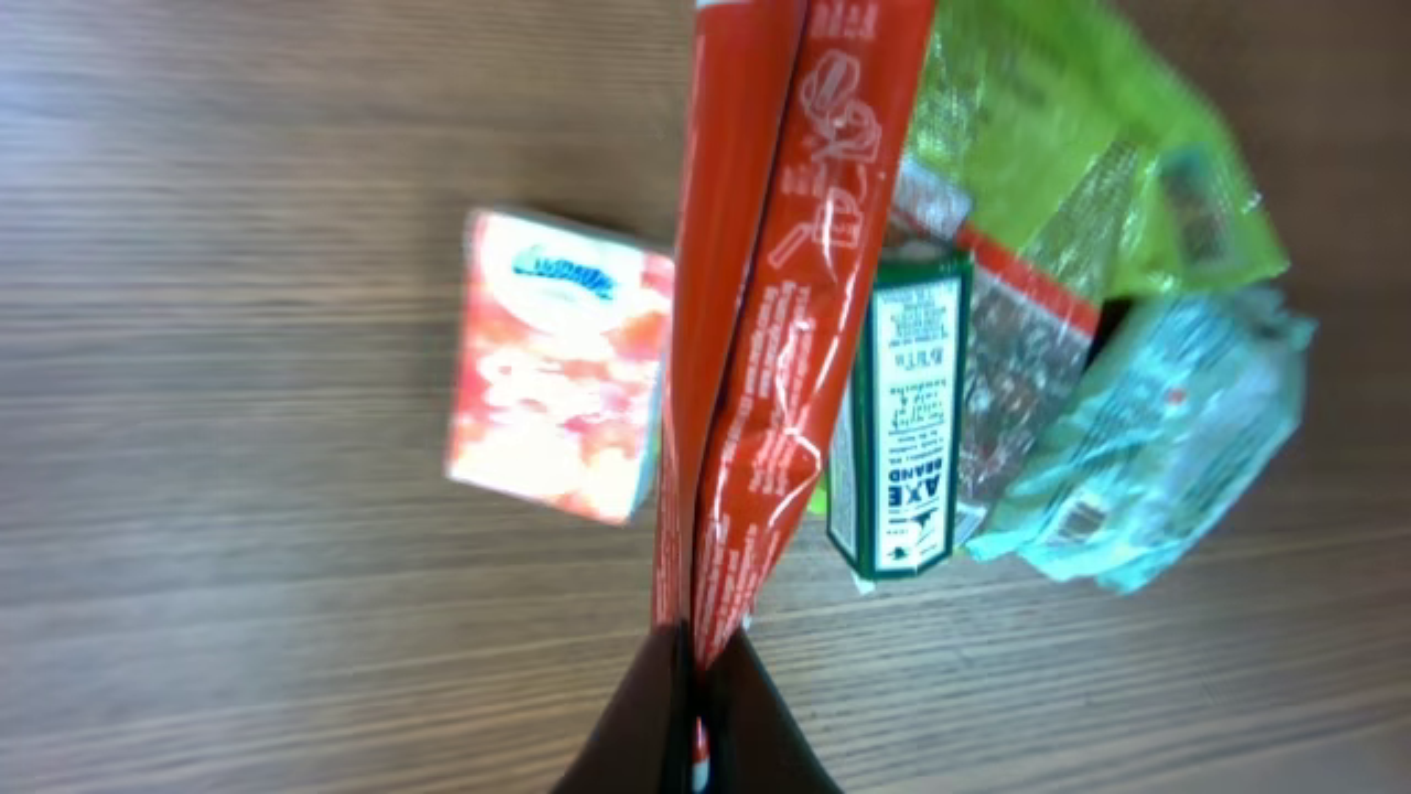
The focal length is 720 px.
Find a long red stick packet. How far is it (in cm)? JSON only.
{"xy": [865, 36], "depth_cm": 7.0}
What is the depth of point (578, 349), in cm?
18.1
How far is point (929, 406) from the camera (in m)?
0.186
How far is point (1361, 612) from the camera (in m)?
0.357
